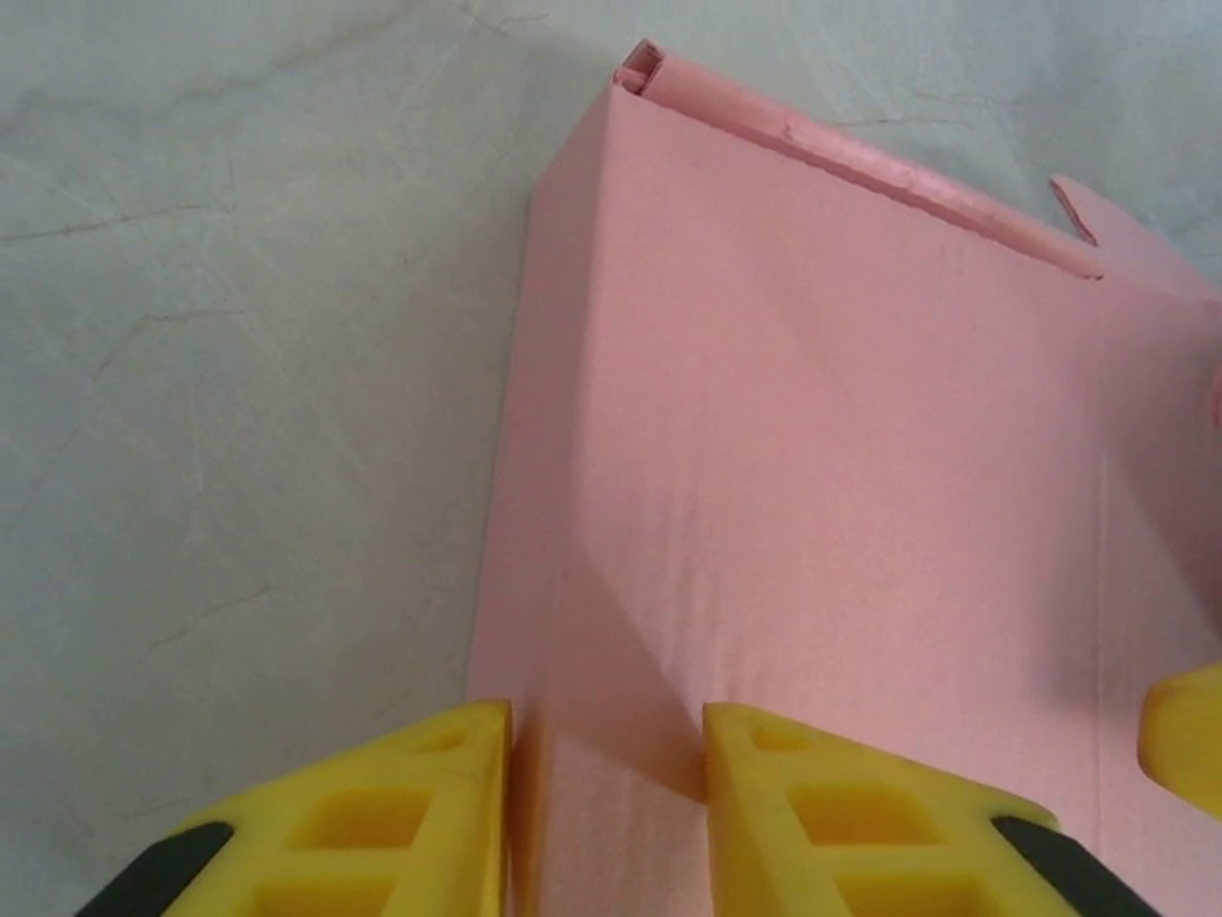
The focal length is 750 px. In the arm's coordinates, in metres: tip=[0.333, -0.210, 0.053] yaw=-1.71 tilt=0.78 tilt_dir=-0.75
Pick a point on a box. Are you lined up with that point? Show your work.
Box: pixel (821, 480)
Going straight down, the gripper lands at: (606, 744)
Offset right in the picture ≈ 0.032 m
Offset up in the picture ≈ 0.034 m
Picture right, in the arm's axes = (cos(yaw), sin(yaw)) = (cos(-1.71), sin(-1.71)) = (-0.139, -0.990)
Picture up, in the arm's axes = (-sin(yaw), cos(yaw)) = (0.990, -0.139)
Move = offset right × picture right + offset up × picture up = 0.032 × (-0.139, -0.990) + 0.034 × (0.990, -0.139) = (0.029, -0.036) m
Goal = tip + move = (0.333, -0.210) + (0.029, -0.036) = (0.362, -0.246) m
Distance to move = √(0.029² + (-0.036)²) = 0.046 m
Lined up (within 0.02 m)? 0.046 ≥ 0.02, so no
